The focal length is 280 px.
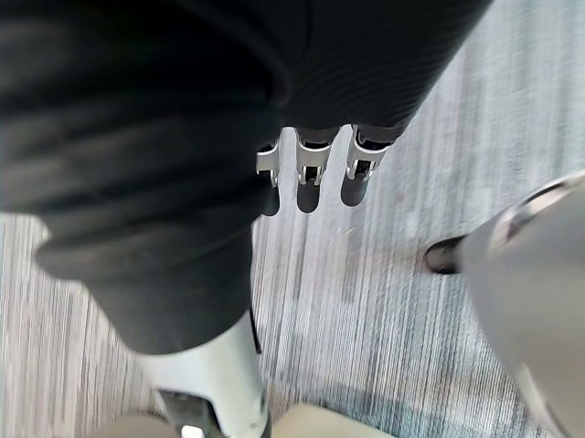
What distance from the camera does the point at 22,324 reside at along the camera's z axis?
123.2cm

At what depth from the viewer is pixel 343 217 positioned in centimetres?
56.6

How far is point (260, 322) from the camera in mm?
651

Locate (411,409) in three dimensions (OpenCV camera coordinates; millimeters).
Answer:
(233, 332, 517)

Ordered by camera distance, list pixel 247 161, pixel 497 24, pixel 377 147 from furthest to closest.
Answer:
pixel 497 24 > pixel 377 147 > pixel 247 161

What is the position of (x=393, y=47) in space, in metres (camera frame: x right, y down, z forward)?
(0.024, -0.041, 0.062)

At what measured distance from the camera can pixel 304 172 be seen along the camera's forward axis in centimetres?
16.1

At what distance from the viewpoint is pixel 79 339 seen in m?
1.009

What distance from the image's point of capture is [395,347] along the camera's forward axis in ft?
1.732

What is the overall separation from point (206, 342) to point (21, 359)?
5.762 ft

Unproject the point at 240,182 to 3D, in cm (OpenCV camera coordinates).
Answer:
(-1.0, -1.1, 6.4)

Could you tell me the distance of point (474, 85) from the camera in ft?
1.549

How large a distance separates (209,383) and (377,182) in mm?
519

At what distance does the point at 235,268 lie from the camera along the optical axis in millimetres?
72

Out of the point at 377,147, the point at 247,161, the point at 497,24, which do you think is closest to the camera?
the point at 247,161

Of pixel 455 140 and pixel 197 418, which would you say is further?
pixel 455 140

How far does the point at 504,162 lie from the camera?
45.7 cm

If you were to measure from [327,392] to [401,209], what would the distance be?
406 millimetres

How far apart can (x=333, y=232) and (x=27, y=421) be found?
1.677 m

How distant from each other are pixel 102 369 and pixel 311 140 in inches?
45.27

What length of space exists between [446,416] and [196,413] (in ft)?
1.936

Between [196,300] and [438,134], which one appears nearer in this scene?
[196,300]
